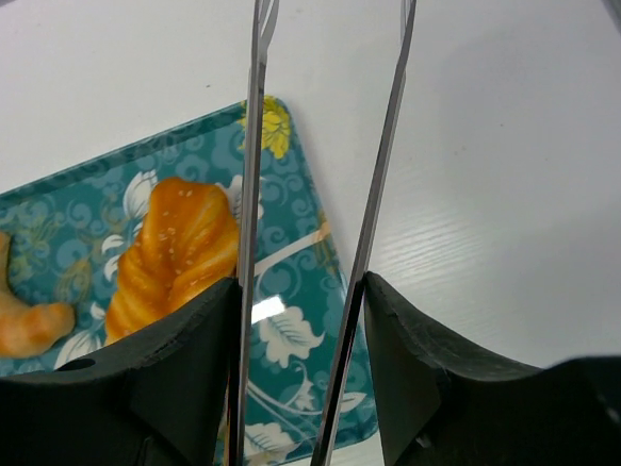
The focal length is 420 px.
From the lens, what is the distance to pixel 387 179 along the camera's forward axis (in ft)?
1.049

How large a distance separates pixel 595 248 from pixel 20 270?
1.479 ft

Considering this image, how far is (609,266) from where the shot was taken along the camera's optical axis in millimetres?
288

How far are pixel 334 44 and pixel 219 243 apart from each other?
188mm

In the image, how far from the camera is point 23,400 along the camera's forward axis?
0.044 m

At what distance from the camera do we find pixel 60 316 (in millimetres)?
322

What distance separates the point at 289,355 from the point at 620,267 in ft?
0.792

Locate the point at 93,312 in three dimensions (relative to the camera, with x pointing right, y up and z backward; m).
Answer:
(-0.175, -0.064, -0.339)

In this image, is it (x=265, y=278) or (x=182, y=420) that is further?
(x=265, y=278)

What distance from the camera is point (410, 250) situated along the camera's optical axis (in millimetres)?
310

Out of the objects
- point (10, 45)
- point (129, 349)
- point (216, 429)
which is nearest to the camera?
point (129, 349)

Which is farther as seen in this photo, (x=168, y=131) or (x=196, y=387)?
(x=168, y=131)

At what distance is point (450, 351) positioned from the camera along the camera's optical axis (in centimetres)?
8.0

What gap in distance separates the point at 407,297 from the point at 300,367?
9.3 centimetres

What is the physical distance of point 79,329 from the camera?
1.111ft

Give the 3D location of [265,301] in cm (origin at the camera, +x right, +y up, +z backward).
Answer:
(-3.4, -5.2, -31.9)

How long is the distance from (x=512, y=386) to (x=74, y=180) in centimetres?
38.9

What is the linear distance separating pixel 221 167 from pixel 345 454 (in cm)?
23.6

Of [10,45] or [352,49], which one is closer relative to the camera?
[352,49]

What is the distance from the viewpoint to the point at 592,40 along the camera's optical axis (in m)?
0.312

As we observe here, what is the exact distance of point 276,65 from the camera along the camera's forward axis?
0.348 metres

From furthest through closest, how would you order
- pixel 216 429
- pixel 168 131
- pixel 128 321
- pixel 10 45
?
1. pixel 10 45
2. pixel 168 131
3. pixel 128 321
4. pixel 216 429

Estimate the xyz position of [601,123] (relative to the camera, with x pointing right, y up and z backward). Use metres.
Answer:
(0.213, 0.080, -0.302)
